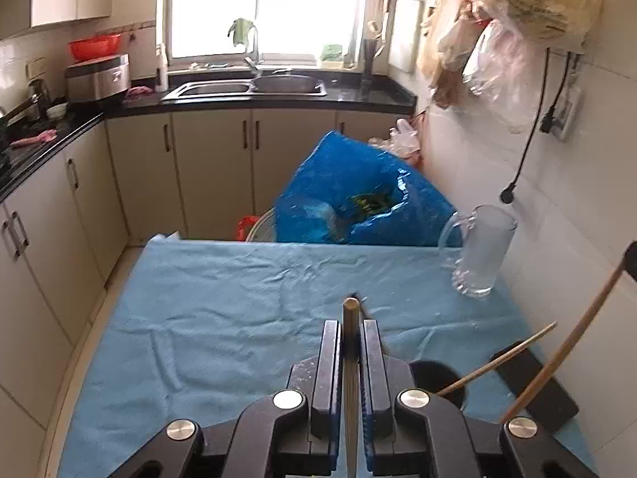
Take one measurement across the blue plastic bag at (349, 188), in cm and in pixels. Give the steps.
True span ~ 38.7 cm
Edge pixels: (288, 186), (438, 191)
Span in pixels = sqrt((438 - 288)**2 + (191 - 186)**2) = 150 px
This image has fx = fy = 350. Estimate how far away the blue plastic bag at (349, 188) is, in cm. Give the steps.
Depth = focal length * true span / span in pixels = 350 * 38.7 / 150 = 90.3 cm
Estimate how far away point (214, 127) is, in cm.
138.0
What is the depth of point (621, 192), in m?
0.45
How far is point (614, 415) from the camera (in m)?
0.41
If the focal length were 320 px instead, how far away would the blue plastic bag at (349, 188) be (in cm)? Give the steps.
Depth = focal length * true span / span in pixels = 320 * 38.7 / 150 = 82.6 cm
